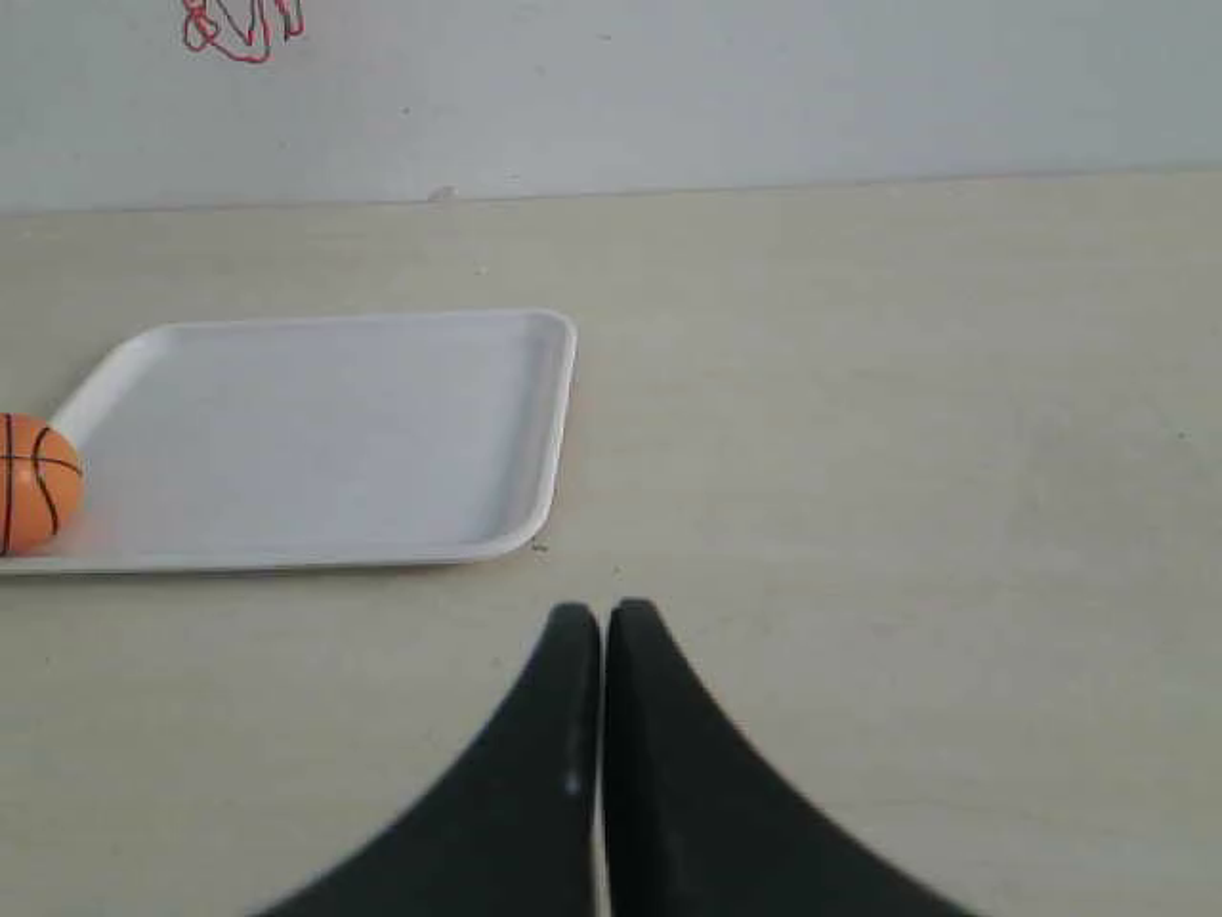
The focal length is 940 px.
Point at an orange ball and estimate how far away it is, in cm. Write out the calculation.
Location: (41, 463)
Edges: (42, 421), (42, 541)
Apparent size = 541 − 421 = 120 px
Actual size ≈ 5.1 cm
Distance from the camera = focal length × actual size / apparent size = 940 × 5.1 / 120 = 40.0 cm
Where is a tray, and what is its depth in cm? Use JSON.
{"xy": [384, 438], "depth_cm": 45.5}
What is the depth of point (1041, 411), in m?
0.422
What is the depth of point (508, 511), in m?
0.404
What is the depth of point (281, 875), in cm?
28.3
